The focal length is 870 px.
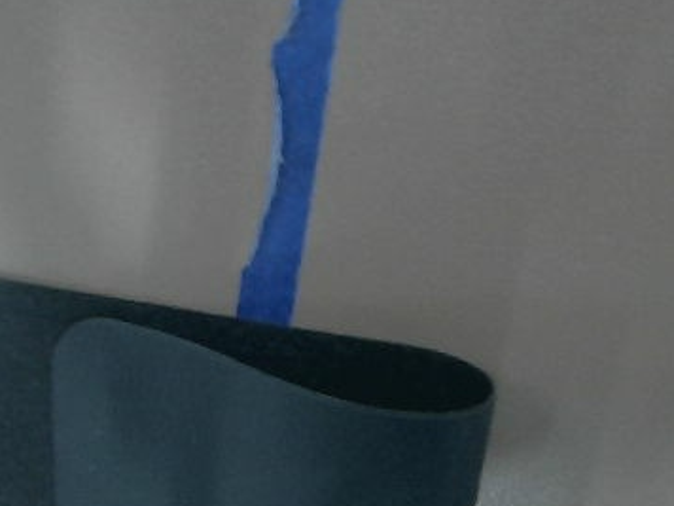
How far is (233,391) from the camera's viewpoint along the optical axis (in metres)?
0.151

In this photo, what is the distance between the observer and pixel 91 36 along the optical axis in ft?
0.476

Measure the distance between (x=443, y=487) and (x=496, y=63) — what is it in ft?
0.230

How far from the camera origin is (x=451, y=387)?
159 millimetres

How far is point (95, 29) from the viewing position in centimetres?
14.5

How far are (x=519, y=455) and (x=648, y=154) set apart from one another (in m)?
0.059

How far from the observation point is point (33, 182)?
0.505 feet

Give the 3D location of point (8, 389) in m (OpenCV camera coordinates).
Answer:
(-0.064, 0.027, 0.166)

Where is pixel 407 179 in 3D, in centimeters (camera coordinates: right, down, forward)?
(1.2, -1.3, 15.0)

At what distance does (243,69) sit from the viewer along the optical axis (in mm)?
145

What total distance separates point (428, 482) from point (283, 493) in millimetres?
24

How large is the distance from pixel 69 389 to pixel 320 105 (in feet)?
0.235

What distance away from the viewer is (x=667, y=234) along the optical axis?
0.150 m

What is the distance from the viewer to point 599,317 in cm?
15.6

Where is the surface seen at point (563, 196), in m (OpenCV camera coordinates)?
(0.037, -0.009, 0.149)

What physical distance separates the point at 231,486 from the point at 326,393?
24 millimetres

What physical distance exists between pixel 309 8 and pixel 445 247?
47 mm

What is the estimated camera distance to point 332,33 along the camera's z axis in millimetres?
143
